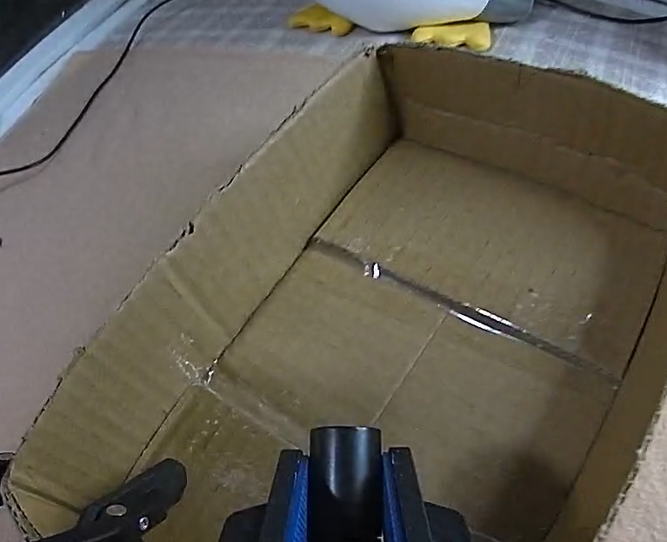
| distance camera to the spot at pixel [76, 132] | 0.396 m |
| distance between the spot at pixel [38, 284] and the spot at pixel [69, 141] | 0.148 m |
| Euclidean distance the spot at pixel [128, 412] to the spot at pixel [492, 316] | 0.152 m |
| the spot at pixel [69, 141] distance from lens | 0.391 m |
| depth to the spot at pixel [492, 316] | 0.211 m |
